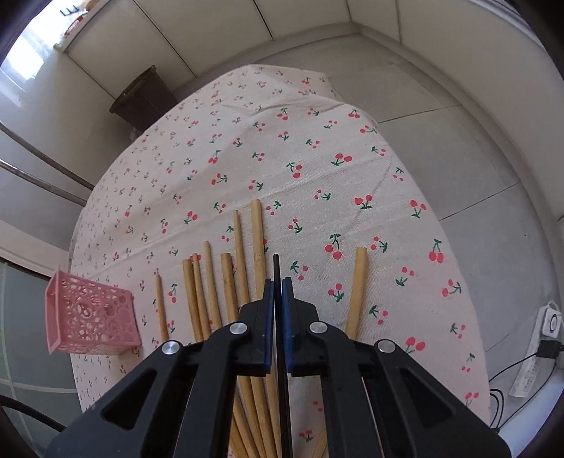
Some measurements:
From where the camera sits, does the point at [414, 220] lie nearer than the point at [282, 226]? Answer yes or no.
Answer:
Yes
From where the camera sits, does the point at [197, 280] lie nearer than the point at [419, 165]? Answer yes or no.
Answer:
Yes
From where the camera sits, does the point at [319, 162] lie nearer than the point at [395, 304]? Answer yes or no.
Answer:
No
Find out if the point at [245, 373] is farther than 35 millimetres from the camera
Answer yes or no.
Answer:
Yes
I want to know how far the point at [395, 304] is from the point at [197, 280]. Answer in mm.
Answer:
I get 157 millimetres.
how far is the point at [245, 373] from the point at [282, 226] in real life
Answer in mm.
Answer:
About 118 millimetres, straight-line.
